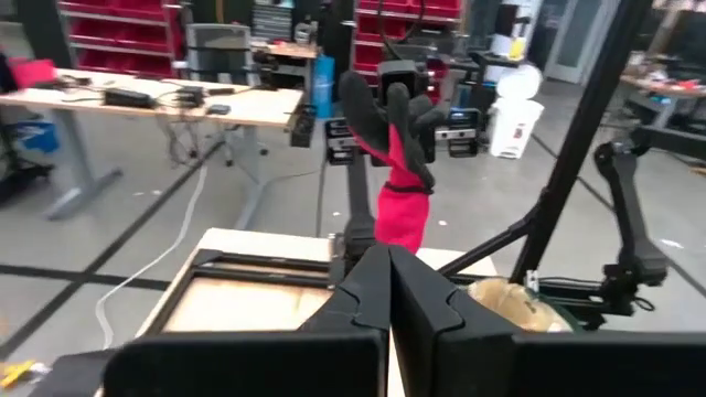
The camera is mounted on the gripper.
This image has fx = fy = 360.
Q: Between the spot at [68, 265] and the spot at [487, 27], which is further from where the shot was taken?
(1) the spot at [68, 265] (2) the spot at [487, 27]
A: 2
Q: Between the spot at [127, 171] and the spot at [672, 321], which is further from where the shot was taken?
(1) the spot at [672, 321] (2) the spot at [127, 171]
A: 2
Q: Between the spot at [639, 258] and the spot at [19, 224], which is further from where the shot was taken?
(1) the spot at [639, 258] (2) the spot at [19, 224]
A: 2
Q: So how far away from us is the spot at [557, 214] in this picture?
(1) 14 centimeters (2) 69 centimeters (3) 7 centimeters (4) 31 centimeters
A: 2
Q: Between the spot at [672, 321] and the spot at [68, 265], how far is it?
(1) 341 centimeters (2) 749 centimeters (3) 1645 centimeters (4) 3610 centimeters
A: 1
